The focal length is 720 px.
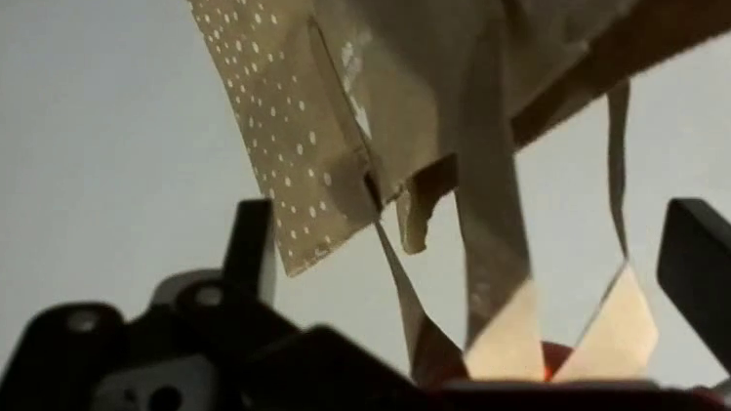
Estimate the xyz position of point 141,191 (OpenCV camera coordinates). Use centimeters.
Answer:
(-24.3, -1.5, 76.5)

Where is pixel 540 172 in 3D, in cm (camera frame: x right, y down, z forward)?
(13.7, -2.7, 56.7)

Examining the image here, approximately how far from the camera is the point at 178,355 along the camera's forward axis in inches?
4.42

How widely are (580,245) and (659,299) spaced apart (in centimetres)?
6.5

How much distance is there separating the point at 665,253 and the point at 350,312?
0.50m

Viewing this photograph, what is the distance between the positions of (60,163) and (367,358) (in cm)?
82.2

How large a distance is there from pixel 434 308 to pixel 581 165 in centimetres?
16.7

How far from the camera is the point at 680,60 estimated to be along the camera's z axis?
1.711 ft

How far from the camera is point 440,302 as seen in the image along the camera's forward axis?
603mm

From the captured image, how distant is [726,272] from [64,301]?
31.08 inches

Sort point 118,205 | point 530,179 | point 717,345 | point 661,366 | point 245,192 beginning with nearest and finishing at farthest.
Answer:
point 717,345 → point 661,366 → point 530,179 → point 245,192 → point 118,205

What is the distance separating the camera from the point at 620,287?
19.7 cm

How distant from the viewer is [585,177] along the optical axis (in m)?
0.55

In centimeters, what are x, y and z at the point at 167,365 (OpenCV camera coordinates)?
(-3.1, 2.5, 11.2)

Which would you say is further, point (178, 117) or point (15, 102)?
point (15, 102)

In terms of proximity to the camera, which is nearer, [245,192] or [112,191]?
[245,192]

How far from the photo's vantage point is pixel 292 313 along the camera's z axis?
0.68 meters

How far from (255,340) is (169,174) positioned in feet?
2.21

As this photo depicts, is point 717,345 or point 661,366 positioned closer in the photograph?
point 717,345

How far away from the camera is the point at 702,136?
51.3cm

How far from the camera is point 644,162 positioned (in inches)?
20.89

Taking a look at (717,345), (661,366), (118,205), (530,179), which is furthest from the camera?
(118,205)

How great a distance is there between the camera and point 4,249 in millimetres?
863
